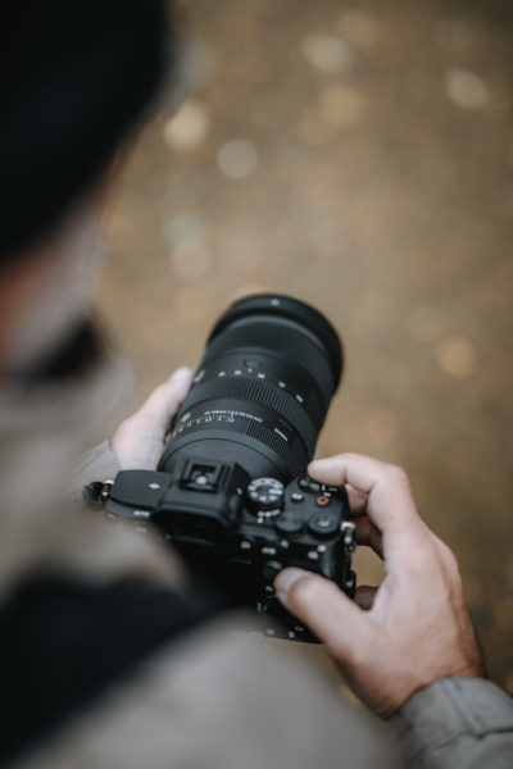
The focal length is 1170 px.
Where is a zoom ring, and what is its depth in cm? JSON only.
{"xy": [257, 397], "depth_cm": 68.2}
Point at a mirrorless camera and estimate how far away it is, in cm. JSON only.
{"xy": [249, 460], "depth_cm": 63.7}
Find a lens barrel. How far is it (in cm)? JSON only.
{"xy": [260, 388], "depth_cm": 68.7}
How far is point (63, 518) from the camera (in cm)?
40.8
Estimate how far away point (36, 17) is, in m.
0.384
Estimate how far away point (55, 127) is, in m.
0.382
